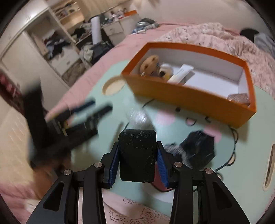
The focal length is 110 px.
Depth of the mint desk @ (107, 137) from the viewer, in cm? Its depth is about 21.4 cm.
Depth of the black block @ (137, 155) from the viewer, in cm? Its depth is about 10.6 cm.
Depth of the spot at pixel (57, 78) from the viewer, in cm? Its depth is about 133.5 cm.
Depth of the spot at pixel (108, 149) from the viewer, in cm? Its depth is about 20.0 cm.
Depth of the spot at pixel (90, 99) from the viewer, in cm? Its depth is about 22.8 cm.
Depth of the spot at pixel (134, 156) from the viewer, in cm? Its depth is about 10.6 cm.
